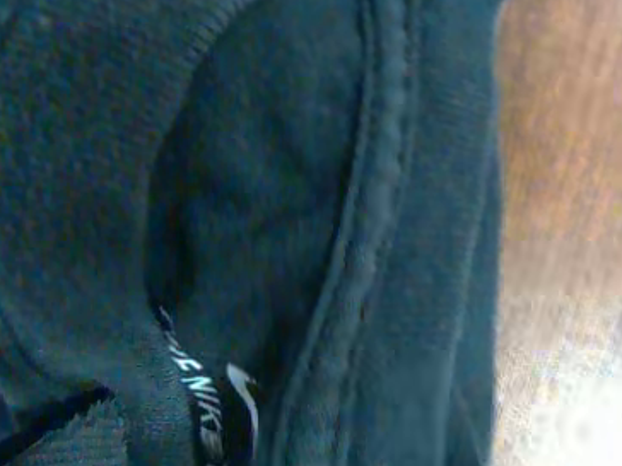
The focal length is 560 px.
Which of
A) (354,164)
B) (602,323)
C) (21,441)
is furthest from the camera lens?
(602,323)

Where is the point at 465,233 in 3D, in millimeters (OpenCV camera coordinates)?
(29, 0, 102)

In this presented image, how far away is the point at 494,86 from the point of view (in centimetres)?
11.1

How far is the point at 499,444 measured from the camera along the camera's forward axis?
5.47 inches

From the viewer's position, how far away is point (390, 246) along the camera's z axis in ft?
0.33

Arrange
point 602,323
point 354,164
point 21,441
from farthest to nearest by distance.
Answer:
point 602,323 → point 354,164 → point 21,441

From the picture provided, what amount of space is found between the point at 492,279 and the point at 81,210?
0.277 ft

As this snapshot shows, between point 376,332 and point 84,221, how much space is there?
0.178 ft

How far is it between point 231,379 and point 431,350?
0.04 metres

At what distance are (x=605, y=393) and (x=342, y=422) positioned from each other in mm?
70

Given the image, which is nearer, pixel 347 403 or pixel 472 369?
pixel 347 403

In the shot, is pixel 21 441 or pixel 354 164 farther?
pixel 354 164

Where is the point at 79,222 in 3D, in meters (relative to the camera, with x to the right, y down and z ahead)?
(-0.039, -0.002, 0.101)

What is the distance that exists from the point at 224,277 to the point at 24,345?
36 mm

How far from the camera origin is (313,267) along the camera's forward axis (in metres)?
0.10

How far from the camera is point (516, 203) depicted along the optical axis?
11.8 cm

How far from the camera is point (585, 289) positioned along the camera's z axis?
12.0 cm

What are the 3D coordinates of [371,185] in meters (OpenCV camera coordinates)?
(0.011, -0.009, 0.100)

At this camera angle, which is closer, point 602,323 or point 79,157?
point 79,157

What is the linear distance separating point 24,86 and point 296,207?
4.7 cm

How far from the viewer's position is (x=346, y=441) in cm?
10.5

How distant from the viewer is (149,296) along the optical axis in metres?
0.11

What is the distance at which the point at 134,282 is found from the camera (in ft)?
0.35
